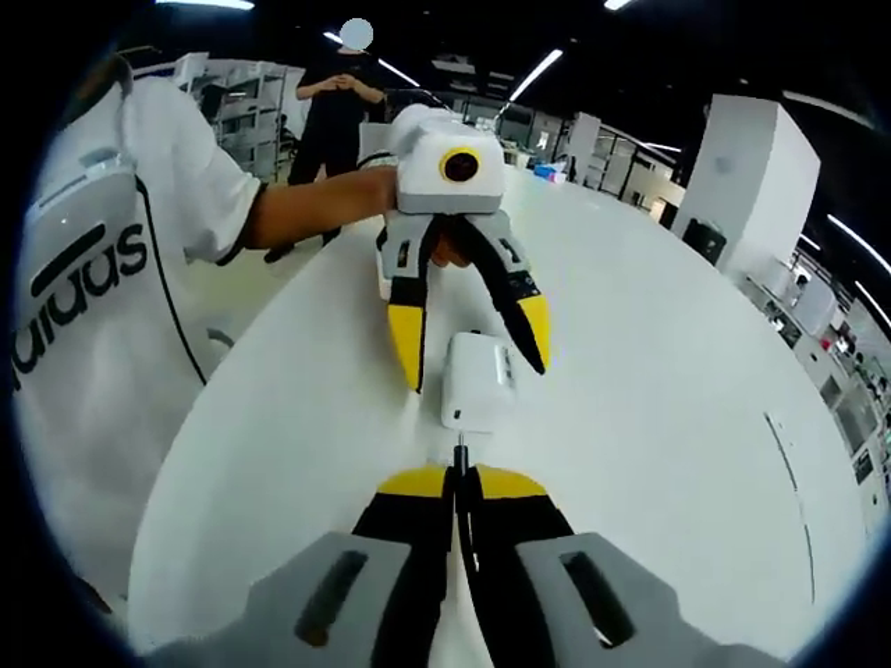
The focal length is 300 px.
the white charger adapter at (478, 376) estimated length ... 0.06 meters
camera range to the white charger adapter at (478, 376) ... 0.15 meters
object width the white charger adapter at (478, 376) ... 0.04 meters
